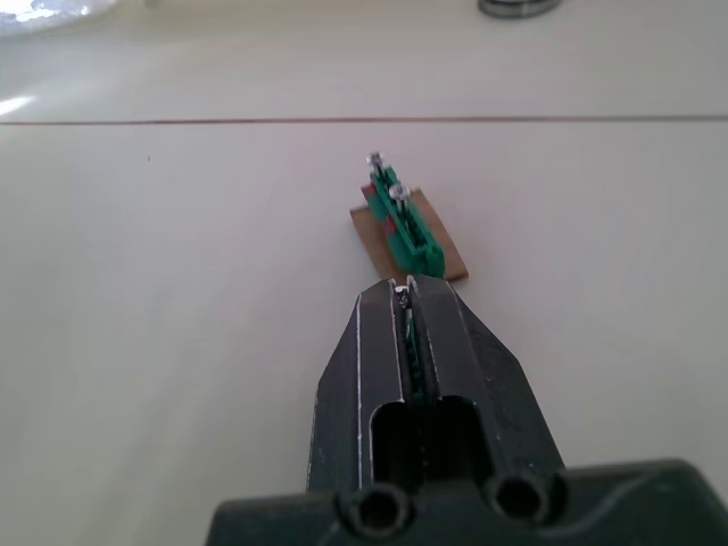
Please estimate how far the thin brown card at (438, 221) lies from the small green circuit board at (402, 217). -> roughly 1.8 centimetres
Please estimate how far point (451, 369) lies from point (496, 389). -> roughly 0.7 centimetres
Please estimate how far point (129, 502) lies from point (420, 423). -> roughly 8.2 centimetres
